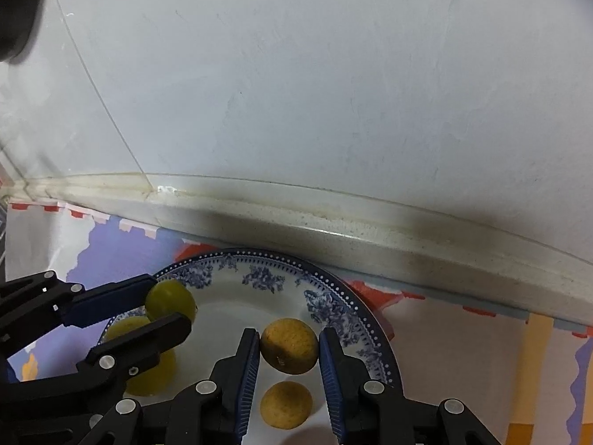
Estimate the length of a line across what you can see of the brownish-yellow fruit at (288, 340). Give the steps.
True size ≈ 2.5 cm
Endpoints: (288, 317), (288, 374)
Size in the image = 374 - 317 = 57 px
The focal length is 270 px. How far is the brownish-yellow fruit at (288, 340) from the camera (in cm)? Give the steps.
Distance = focal length * true size / size in the image = 270 * 2.5 / 57 = 11.8 cm
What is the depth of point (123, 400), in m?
0.066
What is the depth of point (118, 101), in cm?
13.4
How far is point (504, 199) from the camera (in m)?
0.101
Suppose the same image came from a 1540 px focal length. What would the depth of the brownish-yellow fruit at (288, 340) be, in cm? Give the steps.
Distance = focal length * true size / size in the image = 1540 * 2.5 / 57 = 67.5 cm
